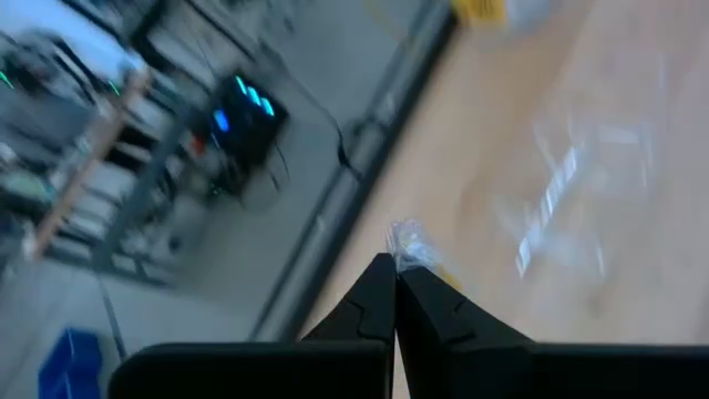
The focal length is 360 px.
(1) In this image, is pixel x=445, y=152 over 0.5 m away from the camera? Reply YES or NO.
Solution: NO
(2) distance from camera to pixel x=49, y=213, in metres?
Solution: 2.02
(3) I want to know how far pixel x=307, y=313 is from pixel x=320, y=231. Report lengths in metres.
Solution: 1.39
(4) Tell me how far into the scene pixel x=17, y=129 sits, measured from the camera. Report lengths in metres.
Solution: 2.22
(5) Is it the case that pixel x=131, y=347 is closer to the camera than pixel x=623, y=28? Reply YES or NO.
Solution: NO
